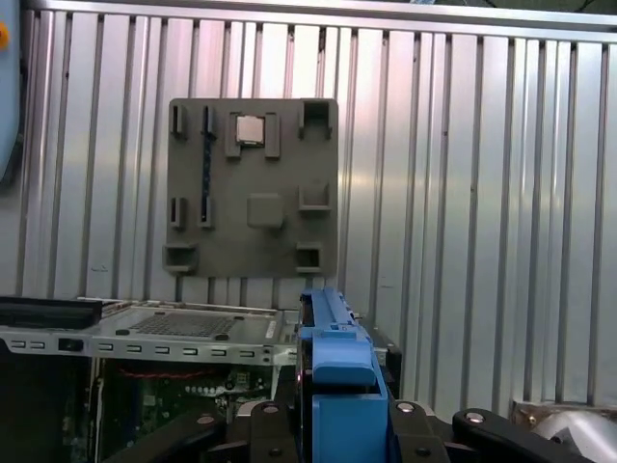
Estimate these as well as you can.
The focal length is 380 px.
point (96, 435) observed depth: 379 mm
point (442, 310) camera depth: 473 mm
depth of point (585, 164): 478 mm
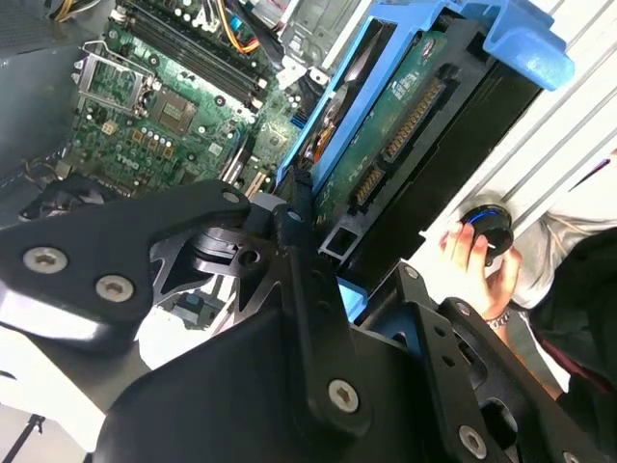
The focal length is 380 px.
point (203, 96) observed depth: 405 mm
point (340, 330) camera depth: 77 mm
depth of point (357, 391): 66 mm
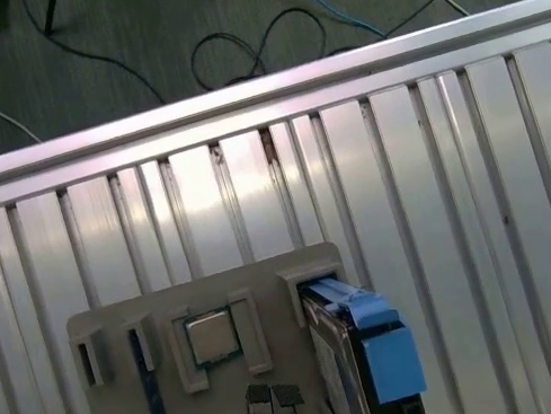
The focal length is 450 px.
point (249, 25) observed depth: 1219 mm
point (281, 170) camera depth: 349 mm
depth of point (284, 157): 344 mm
